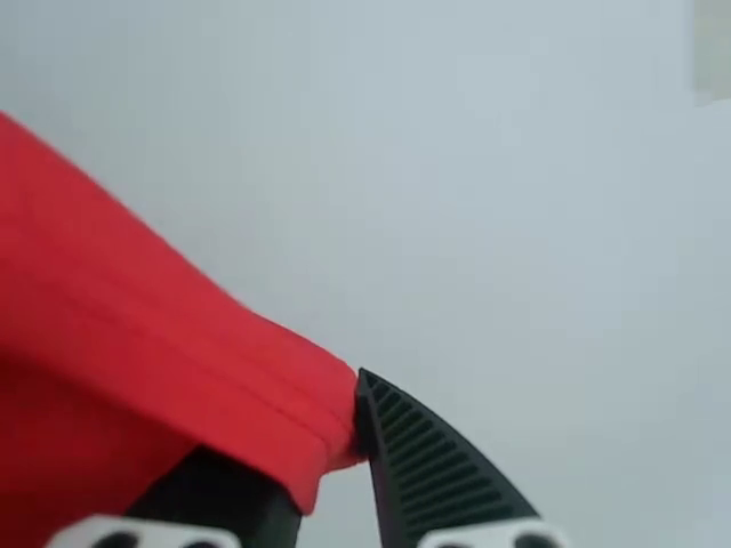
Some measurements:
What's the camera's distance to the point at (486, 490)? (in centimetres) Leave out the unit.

8.6

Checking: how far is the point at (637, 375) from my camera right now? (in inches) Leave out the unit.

11.7

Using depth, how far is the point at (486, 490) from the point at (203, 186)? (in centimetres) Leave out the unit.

22.5

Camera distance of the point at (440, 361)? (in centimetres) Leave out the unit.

29.3

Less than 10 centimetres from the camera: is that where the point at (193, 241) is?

No

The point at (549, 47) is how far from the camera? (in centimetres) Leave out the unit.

24.2

